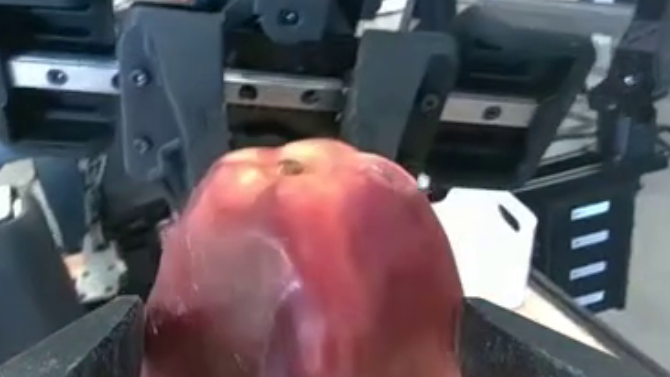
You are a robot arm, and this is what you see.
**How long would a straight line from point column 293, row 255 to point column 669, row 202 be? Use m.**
About 2.754 m apart.

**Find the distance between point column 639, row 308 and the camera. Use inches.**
Maybe 75.8 in.

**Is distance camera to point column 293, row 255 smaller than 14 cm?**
yep

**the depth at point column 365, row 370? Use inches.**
That's 3.7 in.

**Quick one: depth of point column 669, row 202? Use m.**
About 2.521 m from the camera.

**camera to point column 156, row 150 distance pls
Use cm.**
17.1 cm or so.

